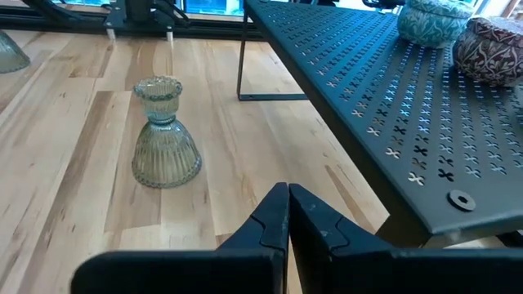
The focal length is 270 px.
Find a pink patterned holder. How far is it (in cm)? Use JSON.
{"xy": [487, 50], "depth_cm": 19.4}
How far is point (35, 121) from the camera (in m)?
0.303
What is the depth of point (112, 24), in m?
0.499
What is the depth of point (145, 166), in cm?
25.4
